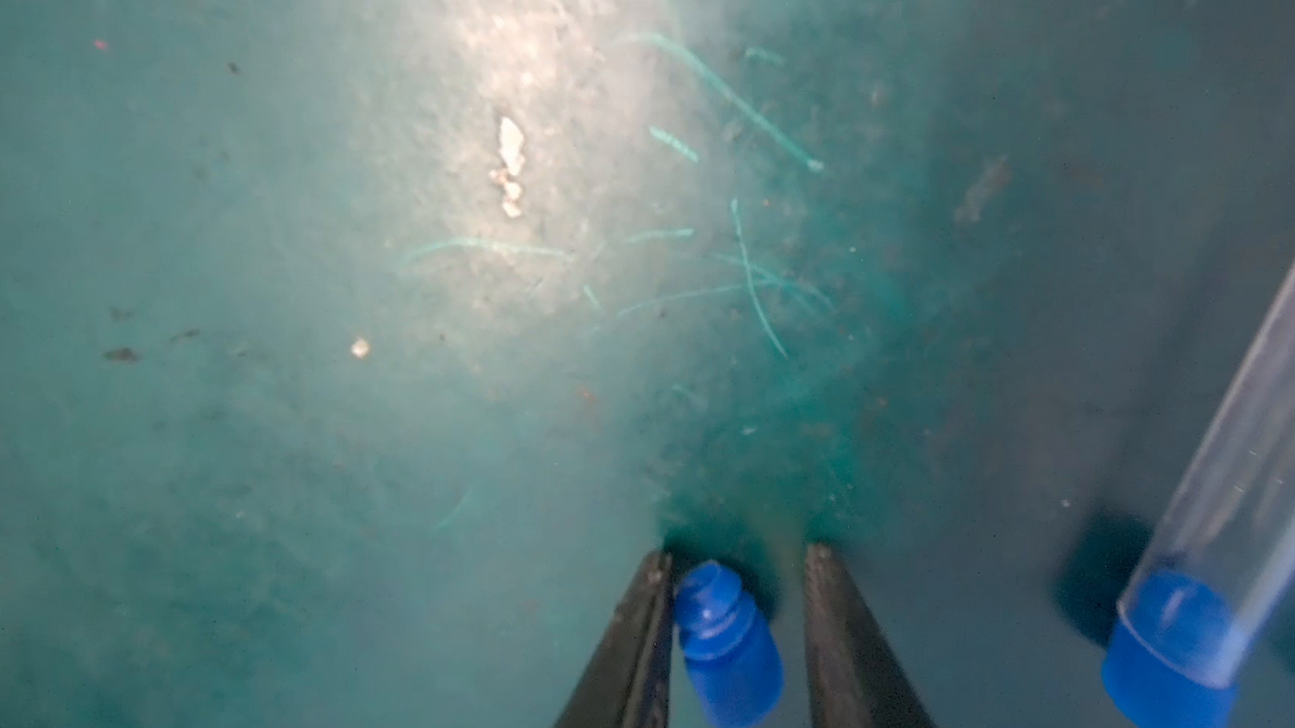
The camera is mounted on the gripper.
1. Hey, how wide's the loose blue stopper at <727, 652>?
0.015 metres
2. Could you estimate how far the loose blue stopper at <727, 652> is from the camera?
0.089 metres
